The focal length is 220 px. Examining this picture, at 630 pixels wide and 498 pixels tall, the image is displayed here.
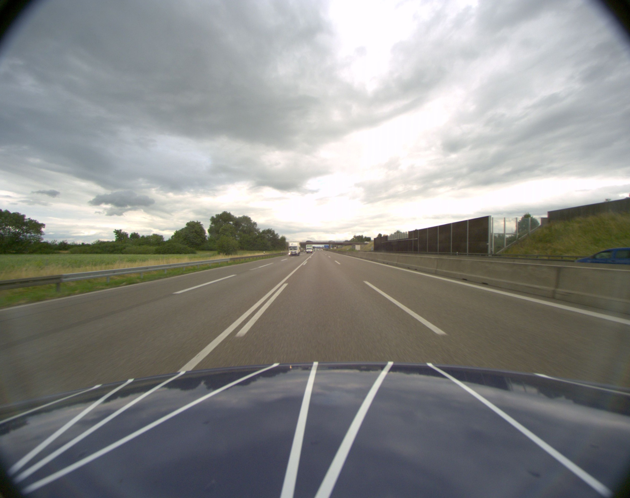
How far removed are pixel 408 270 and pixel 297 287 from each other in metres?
9.12

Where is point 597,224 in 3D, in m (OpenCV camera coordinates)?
(36.65, -3.48, 28.81)

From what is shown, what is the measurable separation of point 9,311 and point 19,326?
246 centimetres

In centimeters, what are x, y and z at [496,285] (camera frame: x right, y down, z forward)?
(644, 120, 788)

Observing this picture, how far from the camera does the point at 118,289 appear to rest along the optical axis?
10.1 m

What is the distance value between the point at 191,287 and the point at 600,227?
4508 centimetres

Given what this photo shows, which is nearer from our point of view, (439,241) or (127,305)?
(127,305)

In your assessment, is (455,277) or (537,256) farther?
(537,256)

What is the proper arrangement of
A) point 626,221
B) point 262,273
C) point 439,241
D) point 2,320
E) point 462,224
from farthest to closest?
point 439,241
point 462,224
point 626,221
point 262,273
point 2,320

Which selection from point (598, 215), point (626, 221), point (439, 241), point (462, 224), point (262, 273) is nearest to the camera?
point (262, 273)

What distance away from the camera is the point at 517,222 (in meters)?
37.2

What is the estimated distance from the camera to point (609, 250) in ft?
80.1

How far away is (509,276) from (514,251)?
120ft

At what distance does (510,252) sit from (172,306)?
4392 cm

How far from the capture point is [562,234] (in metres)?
31.7

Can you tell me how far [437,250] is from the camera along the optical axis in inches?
1998

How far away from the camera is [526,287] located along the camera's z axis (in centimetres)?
682

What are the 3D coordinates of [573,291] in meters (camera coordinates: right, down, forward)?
(6.48, 1.01, 5.57)

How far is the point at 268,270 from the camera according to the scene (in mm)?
17704

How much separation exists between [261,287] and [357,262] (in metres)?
16.5

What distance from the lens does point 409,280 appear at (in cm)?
1093

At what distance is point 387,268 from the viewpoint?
16.8 m

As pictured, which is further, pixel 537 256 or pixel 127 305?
pixel 537 256
